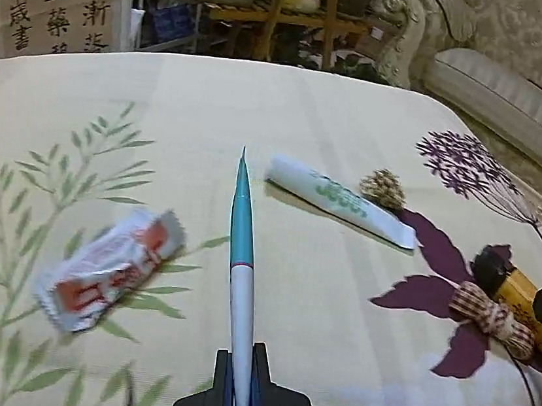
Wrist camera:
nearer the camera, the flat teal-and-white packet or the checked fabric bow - The flat teal-and-white packet
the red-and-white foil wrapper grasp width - 27 mm
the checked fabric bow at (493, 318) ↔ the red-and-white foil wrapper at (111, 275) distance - 186 mm
